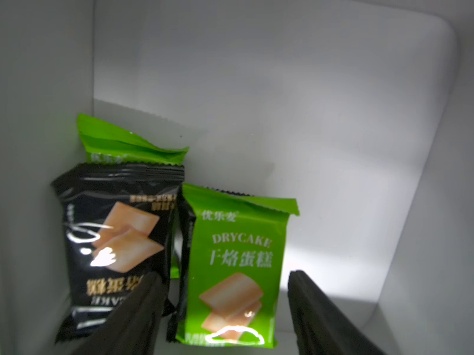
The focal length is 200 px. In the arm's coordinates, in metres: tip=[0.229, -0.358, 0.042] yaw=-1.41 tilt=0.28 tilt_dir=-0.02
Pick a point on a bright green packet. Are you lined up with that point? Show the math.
Bright green packet: at (113, 145)
Going straight down, the gripper lands at: (219, 285)
Error right in the picture ~ -0.050 m
Error up in the picture ~ 0.062 m
Picture right, in the arm's axes = (cos(yaw), sin(yaw)) = (cos(-1.41), sin(-1.41)) = (0.160, -0.987)
Picture up, in the arm's axes = (-sin(yaw), cos(yaw)) = (0.987, 0.160)
Move = error right * picture right + error up * picture up = -0.050 * (0.160, -0.987) + 0.062 * (0.987, 0.160) = (0.053, 0.059) m
Target = tip + move = (0.229, -0.358) + (0.053, 0.059) = (0.282, -0.299) m
Length of the move = sqrt(0.053**2 + 0.059**2) = 0.079 m
Lined up (within 0.02 m)? 0.079 >= 0.02, so no
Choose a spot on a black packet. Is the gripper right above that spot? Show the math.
Black packet: at (119, 248)
Going straight down, the gripper lands at: (219, 285)
Error right in the picture ~ -0.041 m
Error up in the picture ~ 0.024 m
Picture right, in the arm's axes = (cos(yaw), sin(yaw)) = (cos(-1.41), sin(-1.41)) = (0.160, -0.987)
Picture up, in the arm's axes = (-sin(yaw), cos(yaw)) = (0.987, 0.160)
Move = error right * picture right + error up * picture up = -0.041 * (0.160, -0.987) + 0.024 * (0.987, 0.160) = (0.017, 0.044) m
Target = tip + move = (0.229, -0.358) + (0.017, 0.044) = (0.246, -0.314) m
Length of the move = sqrt(0.017**2 + 0.044**2) = 0.047 m
Lined up (within 0.02 m)? 0.047 >= 0.02, so no
